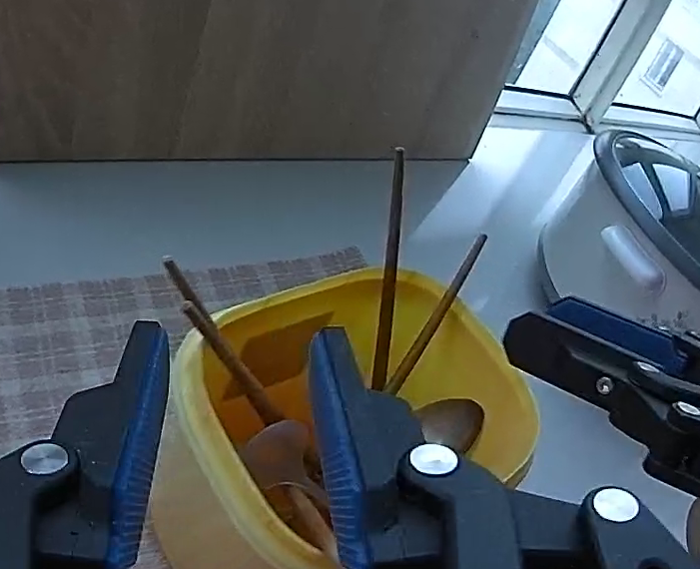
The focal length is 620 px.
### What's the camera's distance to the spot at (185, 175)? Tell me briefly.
Roughly 49.5 centimetres.

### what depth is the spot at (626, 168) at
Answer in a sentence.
I'd say 54.2 centimetres.

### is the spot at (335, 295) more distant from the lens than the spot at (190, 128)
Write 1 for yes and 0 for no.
0

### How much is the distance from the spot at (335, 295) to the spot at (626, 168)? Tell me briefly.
Best guess: 39.9 centimetres.

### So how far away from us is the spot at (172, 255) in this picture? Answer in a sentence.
The depth is 43.0 centimetres.

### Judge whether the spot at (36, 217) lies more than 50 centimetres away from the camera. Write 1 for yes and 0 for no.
0

